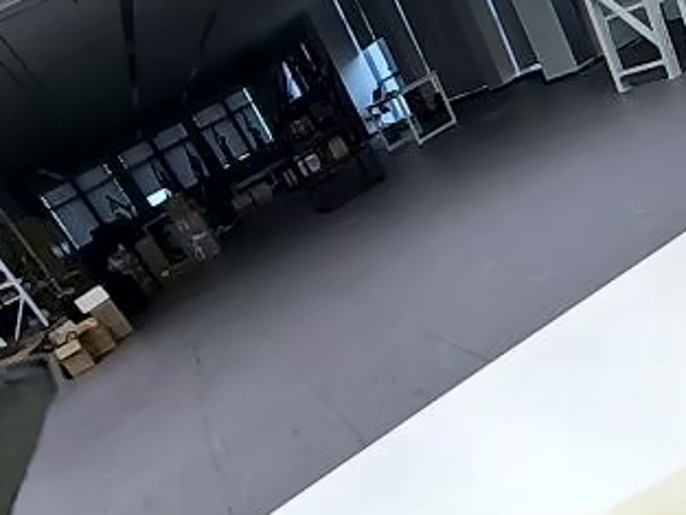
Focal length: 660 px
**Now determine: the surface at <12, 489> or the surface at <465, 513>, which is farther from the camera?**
surface at <465, 513>

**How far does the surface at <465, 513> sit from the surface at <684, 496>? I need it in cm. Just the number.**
13.9

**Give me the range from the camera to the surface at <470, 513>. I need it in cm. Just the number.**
39.8

